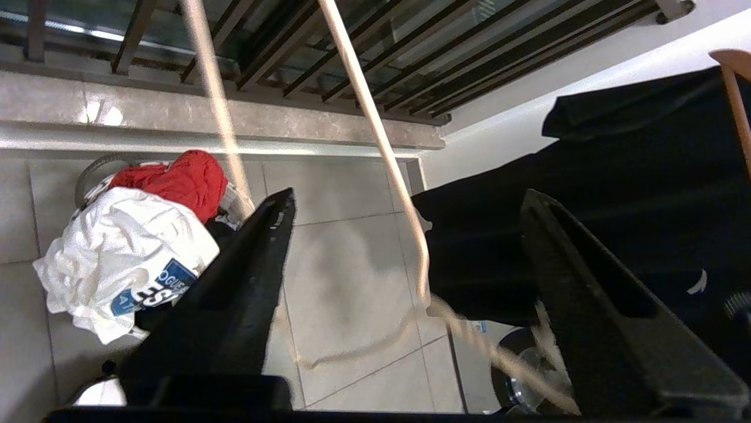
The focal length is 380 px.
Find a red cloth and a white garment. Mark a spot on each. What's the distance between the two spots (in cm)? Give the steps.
Red cloth: pixel (189, 183), depth ≈ 78.8 cm
White garment: pixel (134, 250), depth ≈ 65.1 cm
Difference in the image plane ≈ 13.1 cm
Depth difference = 78.8 - 65.1 = 13.7 cm
Straight-line distance = sqrt(difference in the image plane^2 + depth difference^2) = sqrt(13.1^2 + 13.7^2) = 19.0 cm
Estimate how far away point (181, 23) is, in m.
0.741
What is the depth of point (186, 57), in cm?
84.4
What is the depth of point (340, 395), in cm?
139.8
